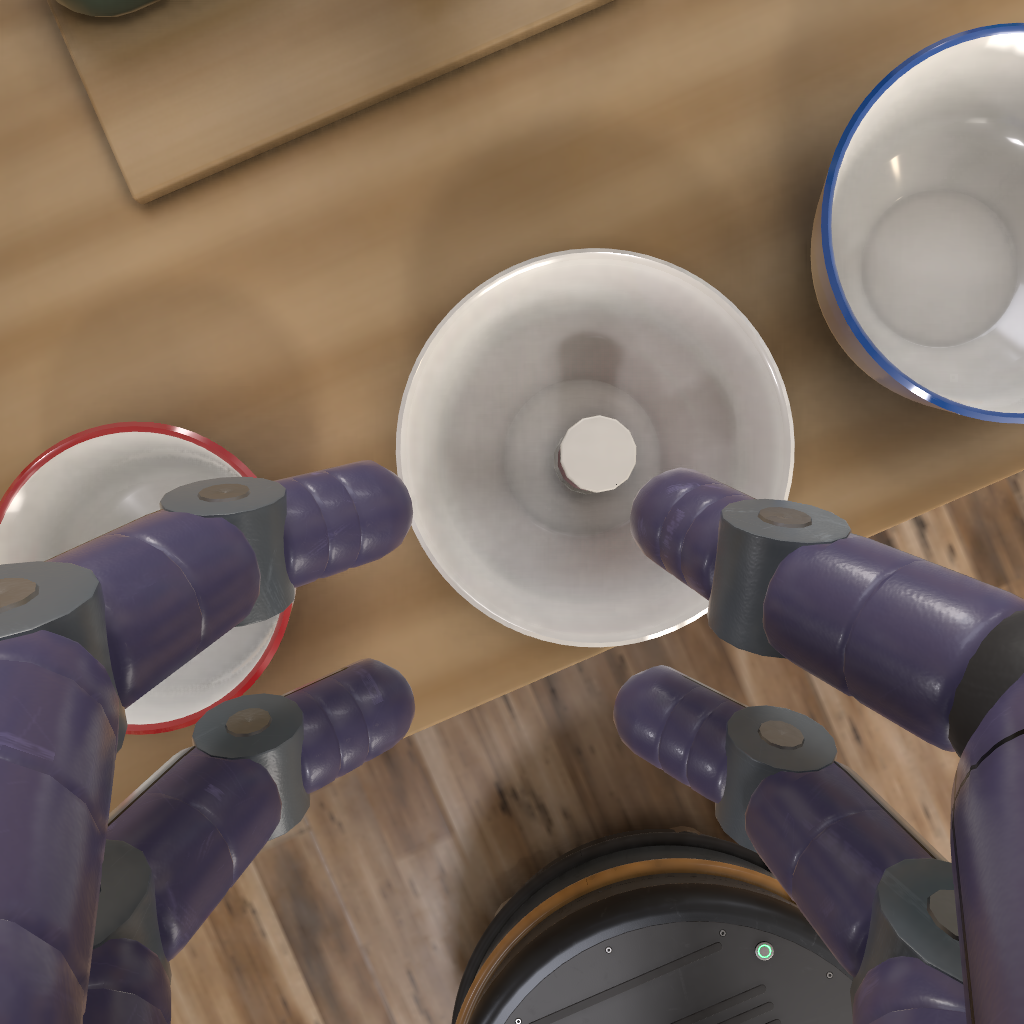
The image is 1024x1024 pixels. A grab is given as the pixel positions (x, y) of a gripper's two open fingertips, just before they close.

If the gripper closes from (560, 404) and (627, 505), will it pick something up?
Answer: Yes

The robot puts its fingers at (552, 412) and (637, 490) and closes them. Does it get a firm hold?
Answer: Yes

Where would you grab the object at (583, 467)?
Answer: [[560, 405], [618, 511]]

